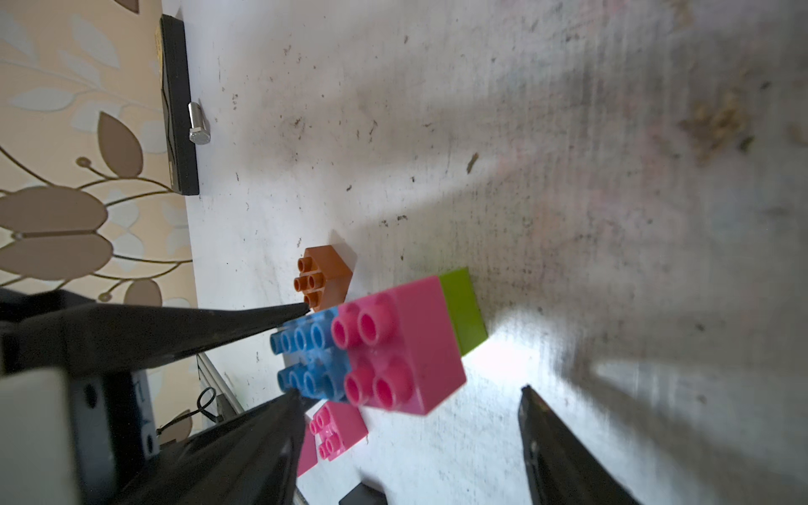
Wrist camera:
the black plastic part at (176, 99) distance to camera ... 42.8 cm.
